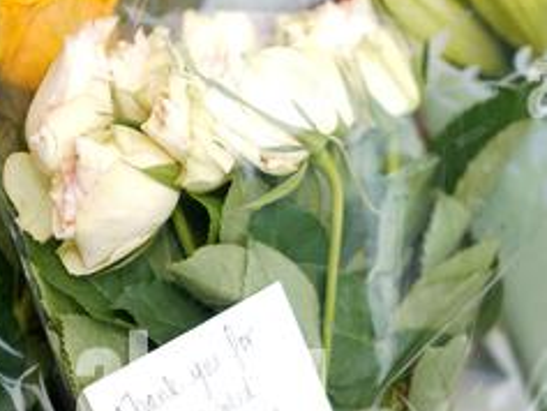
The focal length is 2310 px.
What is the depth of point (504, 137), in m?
1.10
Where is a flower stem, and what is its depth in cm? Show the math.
Location: (331, 255)
Opposite edges: (326, 384), (331, 155)
Span in the image = √((331 − 326)² + (384 − 155)²) = 229 px
Real span ≈ 10.4 cm
Depth = focal length × real span / span in the image = 2310 × 10.4 / 229 = 104.9 cm
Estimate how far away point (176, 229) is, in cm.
104.5
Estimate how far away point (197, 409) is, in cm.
104.9
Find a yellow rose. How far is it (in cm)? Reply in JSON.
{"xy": [38, 5], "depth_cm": 103.7}
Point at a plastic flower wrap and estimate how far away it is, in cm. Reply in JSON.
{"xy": [365, 296], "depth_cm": 107.9}
